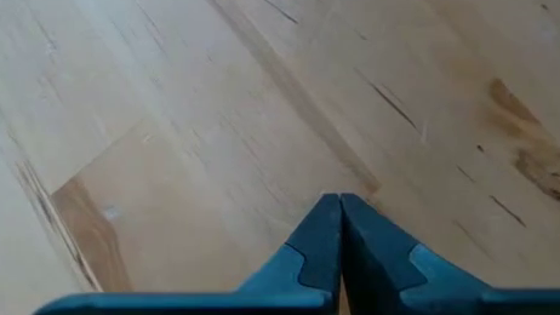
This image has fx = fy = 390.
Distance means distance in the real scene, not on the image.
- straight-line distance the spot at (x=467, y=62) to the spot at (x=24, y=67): 5.9in
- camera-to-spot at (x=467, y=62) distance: 4.2in
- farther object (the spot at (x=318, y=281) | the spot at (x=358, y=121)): the spot at (x=358, y=121)
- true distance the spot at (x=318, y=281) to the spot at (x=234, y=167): 2.6in
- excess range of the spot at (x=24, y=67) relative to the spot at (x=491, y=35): 1.5in
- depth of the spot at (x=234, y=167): 4.8in
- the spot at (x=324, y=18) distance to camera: 4.7in
